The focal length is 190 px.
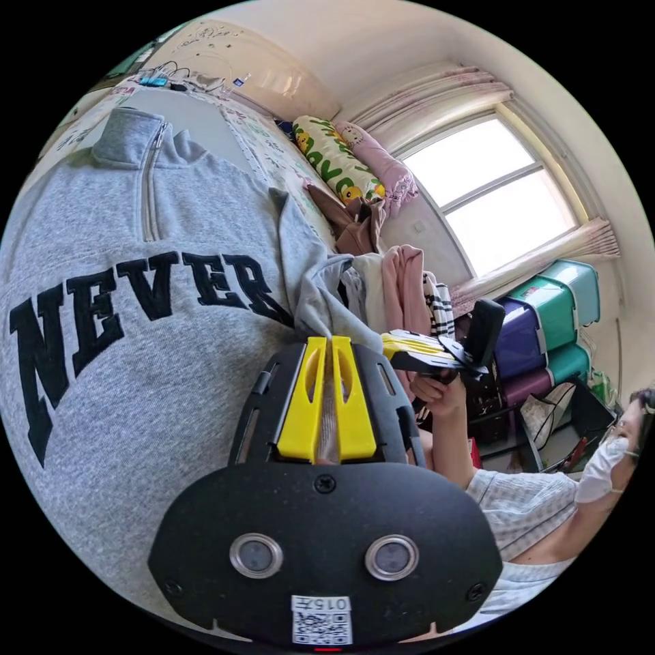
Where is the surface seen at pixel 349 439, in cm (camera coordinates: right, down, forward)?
(0.7, 3.9, 6.4)

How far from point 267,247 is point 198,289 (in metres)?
0.161

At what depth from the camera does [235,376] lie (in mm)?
168

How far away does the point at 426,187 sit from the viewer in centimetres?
143.5

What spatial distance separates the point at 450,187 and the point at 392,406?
222.8 cm

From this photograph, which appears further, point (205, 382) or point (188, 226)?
point (188, 226)

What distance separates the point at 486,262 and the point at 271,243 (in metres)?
1.897

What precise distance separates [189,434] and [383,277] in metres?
0.418

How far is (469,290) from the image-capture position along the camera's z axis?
123.8 centimetres

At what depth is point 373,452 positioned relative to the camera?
0.197 ft

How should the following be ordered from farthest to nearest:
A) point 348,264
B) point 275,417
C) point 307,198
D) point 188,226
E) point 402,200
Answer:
point 402,200 → point 307,198 → point 348,264 → point 188,226 → point 275,417

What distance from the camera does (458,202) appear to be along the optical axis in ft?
4.307

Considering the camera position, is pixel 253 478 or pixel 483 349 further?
pixel 483 349

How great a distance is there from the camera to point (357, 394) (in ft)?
0.267

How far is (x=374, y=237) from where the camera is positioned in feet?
1.911

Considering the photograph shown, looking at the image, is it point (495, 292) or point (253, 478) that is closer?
point (253, 478)

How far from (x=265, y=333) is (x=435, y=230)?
5.854 ft

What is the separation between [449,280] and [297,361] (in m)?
1.763

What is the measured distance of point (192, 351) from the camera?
0.143 m

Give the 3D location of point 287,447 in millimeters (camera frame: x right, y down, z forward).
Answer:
(-15, 41, 61)

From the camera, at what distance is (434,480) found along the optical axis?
0.143 feet

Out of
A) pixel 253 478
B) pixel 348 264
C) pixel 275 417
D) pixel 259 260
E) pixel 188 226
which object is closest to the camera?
pixel 253 478

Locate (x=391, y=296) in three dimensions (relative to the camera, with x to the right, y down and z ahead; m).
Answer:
(0.135, -0.080, 0.399)
